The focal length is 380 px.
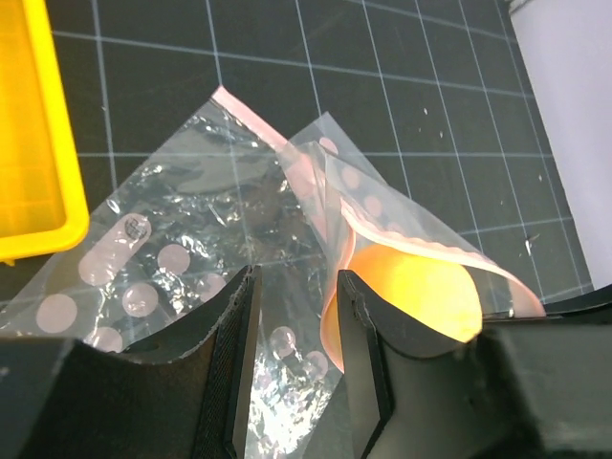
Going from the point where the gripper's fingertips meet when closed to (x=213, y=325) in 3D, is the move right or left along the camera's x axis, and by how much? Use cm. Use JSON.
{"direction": "left", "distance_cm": 1.8}

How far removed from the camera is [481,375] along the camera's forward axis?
38 mm

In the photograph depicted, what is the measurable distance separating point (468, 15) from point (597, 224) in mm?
408

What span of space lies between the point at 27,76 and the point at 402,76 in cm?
41.0

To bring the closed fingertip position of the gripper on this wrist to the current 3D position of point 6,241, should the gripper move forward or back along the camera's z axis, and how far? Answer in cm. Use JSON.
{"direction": "forward", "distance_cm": 6.4}

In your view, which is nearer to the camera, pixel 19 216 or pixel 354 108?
pixel 19 216

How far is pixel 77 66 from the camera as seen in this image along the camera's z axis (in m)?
0.311

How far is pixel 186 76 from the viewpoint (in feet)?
1.160

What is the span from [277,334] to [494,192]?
1.248 feet

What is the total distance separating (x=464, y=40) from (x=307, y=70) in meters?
0.315

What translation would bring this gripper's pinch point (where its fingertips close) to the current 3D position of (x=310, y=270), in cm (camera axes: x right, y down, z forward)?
(0.7, 1.9, 21.8)

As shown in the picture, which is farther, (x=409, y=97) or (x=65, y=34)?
(x=409, y=97)

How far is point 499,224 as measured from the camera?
1.705 ft

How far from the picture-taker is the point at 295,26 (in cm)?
43.0

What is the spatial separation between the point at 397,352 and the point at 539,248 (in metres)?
0.586

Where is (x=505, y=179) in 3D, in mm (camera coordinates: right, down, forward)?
(292, -77, 549)

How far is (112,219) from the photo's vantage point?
29.5 cm

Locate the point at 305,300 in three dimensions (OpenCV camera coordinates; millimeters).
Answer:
(-1, 66, 357)

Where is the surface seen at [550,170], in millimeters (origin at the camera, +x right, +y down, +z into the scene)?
(400, -100, 612)

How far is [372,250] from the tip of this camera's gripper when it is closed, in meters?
0.047

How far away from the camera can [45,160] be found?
0.280m

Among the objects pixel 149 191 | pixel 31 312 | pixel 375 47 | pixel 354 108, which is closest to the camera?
pixel 31 312

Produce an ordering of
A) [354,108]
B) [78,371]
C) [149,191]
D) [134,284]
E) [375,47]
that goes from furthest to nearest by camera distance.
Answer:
[375,47] → [354,108] → [149,191] → [134,284] → [78,371]

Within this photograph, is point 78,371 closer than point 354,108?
Yes

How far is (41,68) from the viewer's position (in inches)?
9.49

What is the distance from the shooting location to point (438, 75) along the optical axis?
53.2 cm

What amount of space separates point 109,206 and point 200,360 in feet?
0.891
